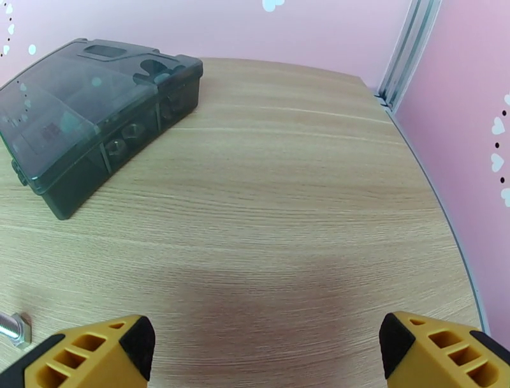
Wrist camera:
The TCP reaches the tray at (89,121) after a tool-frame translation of 0.137 m left, 0.064 m up and 0.118 m forward.
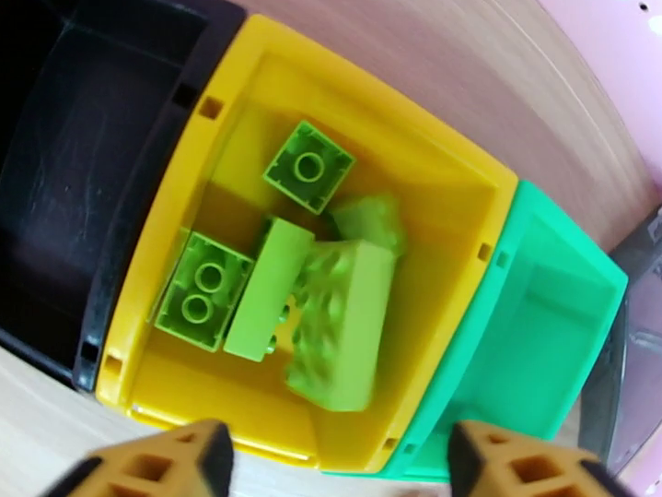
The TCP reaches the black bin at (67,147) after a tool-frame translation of 0.140 m left, 0.059 m up and 0.106 m forward.
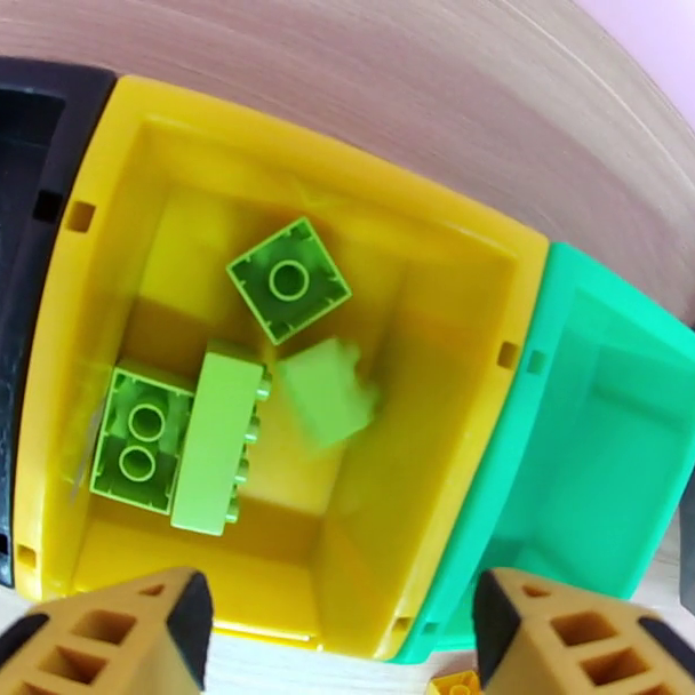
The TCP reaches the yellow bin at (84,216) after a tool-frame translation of 0.059 m left, 0.070 m up and 0.039 m forward.
